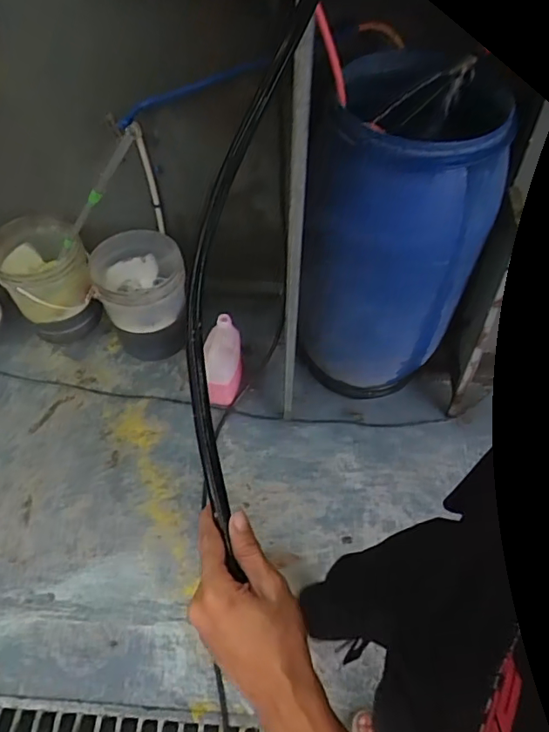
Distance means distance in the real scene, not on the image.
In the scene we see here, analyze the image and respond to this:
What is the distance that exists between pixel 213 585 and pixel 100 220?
1.610 m

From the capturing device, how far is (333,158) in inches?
42.71

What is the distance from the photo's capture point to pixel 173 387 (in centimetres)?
196.2

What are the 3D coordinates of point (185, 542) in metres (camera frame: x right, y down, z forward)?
(-0.267, 0.528, 1.609)

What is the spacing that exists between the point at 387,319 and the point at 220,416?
65.8 cm

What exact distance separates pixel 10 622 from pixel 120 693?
382mm

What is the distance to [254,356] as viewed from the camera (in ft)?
6.770

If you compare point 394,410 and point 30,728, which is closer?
point 30,728

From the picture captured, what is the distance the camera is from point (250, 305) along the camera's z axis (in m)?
2.090

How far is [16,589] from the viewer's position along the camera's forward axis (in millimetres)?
1537

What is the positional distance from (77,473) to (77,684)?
604 mm

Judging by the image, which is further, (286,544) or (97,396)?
(97,396)

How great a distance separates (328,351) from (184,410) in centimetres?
57.3

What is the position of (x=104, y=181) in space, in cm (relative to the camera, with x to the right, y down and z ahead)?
(-51.0, -55.2, 161.0)

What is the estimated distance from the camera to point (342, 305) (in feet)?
4.939

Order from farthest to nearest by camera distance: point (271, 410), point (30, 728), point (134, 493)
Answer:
point (271, 410) > point (134, 493) > point (30, 728)

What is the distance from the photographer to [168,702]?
1379 mm

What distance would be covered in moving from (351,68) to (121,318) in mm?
997

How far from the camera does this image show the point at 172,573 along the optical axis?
5.133 ft

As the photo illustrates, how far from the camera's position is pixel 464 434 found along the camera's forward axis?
73.60 inches

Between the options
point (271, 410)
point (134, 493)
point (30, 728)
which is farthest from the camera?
point (271, 410)

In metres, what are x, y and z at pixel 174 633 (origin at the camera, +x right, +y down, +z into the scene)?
(-0.273, 0.734, 1.471)
